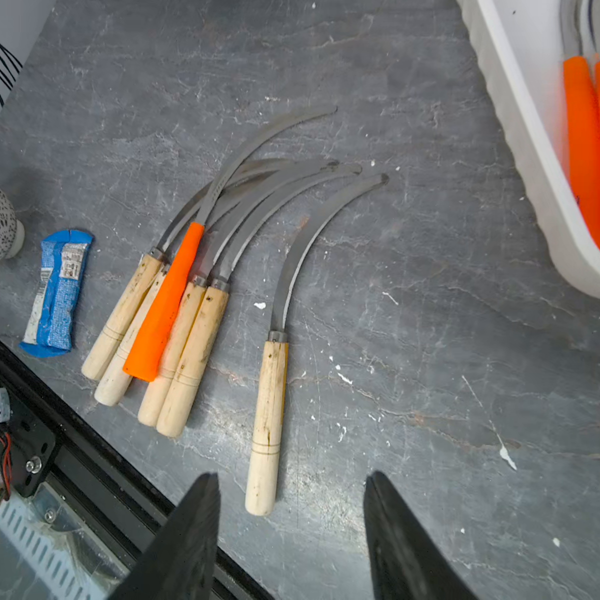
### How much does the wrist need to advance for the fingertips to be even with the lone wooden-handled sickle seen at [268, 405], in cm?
Still 15 centimetres.

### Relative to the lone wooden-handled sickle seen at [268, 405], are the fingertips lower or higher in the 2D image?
In the 2D image, the fingertips appear lower than the lone wooden-handled sickle seen at [268, 405].

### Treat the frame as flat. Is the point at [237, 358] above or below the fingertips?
In the frame, the point at [237, 358] is above the fingertips.

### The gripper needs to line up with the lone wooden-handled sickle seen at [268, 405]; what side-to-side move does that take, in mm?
22 millimetres to the left, roughly.

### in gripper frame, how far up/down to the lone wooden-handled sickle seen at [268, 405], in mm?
You'd move 106 millimetres down.

